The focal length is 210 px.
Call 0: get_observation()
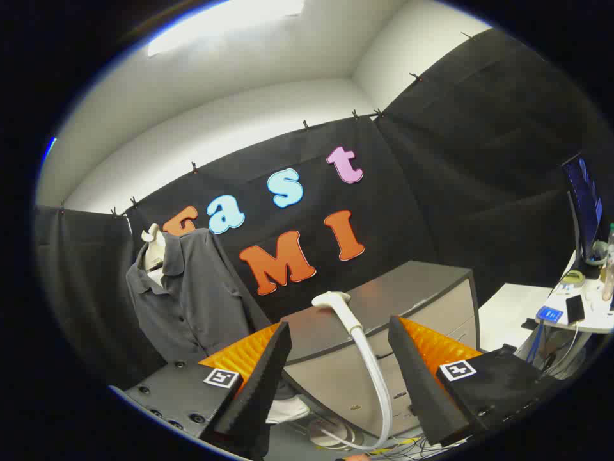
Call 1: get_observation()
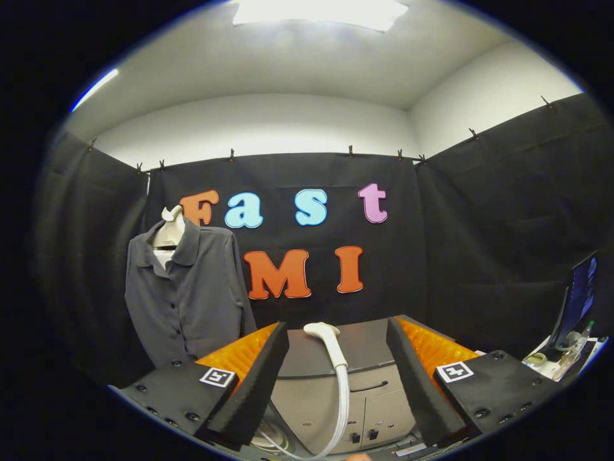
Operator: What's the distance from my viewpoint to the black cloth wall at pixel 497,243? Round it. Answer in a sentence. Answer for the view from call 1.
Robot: The black cloth wall at pixel 497,243 has a depth from the camera of 0.8 m.
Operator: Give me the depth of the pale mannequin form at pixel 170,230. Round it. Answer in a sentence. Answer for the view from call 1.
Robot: The depth at the pale mannequin form at pixel 170,230 is 0.6 m.
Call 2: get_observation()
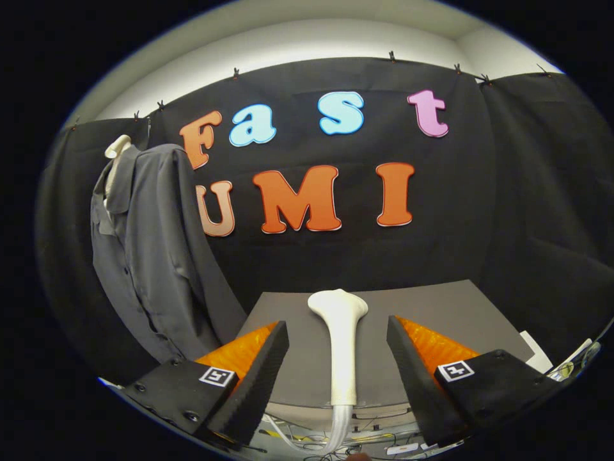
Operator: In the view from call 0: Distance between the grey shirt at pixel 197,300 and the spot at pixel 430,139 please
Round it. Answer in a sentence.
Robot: The grey shirt at pixel 197,300 and the spot at pixel 430,139 are 1.5 m apart.
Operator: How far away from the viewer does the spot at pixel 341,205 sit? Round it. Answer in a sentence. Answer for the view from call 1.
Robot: The distance between the camera and the spot at pixel 341,205 comes out to 1.3 m.
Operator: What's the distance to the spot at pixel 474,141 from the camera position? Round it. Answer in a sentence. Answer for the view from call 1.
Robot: The spot at pixel 474,141 appears at a camera distance of 0.9 m.
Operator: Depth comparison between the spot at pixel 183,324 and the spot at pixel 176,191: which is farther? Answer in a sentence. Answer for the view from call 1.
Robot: Between the spot at pixel 183,324 and the spot at pixel 176,191, the greater distance from the camera belongs to the spot at pixel 176,191.
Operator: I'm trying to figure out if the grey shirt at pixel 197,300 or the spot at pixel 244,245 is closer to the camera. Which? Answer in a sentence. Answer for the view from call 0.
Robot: Between the grey shirt at pixel 197,300 and the spot at pixel 244,245, the one that comes first in depth is the grey shirt at pixel 197,300.
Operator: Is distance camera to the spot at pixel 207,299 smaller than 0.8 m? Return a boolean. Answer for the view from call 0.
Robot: true
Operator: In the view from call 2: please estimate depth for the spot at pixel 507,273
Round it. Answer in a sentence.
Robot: The depth at the spot at pixel 507,273 is 0.7 m.
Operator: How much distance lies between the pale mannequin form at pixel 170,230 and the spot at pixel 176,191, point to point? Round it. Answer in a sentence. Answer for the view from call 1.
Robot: The 3D distance between the pale mannequin form at pixel 170,230 and the spot at pixel 176,191 comes to 0.9 m.
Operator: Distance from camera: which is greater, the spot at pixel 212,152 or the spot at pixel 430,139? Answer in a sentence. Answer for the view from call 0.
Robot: Out of the spot at pixel 212,152 and the spot at pixel 430,139, the one further from the camera is the spot at pixel 212,152.
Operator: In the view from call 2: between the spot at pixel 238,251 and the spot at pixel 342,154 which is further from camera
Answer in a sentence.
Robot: Between the spot at pixel 238,251 and the spot at pixel 342,154, the object deeper in the scene is the spot at pixel 238,251.
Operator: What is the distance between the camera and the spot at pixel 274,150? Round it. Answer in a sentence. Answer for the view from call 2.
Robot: The range from the camera to the spot at pixel 274,150 is 0.9 m.
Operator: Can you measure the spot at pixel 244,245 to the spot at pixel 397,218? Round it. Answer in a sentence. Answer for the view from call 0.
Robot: As the crow flies, the spot at pixel 244,245 to the spot at pixel 397,218 is 1.0 m.
